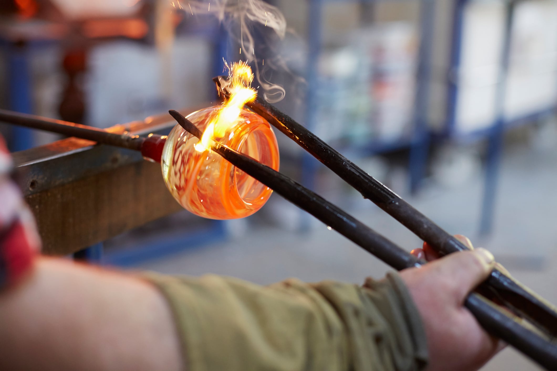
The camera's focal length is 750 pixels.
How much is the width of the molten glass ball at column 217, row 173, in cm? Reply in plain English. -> To fit around the molten glass ball at column 217, row 173, the fingers should spread 9.6 cm.
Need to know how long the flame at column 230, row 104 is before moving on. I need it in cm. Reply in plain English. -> The estimated length of the flame at column 230, row 104 is 8.3 cm.
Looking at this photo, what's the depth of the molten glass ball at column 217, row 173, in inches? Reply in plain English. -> The molten glass ball at column 217, row 173 is at a depth of 23.9 in.
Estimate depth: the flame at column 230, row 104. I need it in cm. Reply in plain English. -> The flame at column 230, row 104 lies at roughly 64.1 cm from the camera.
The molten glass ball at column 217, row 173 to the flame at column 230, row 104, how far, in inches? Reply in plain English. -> In the real scene, the molten glass ball at column 217, row 173 and the flame at column 230, row 104 are separated by 2.7 in, point to point.
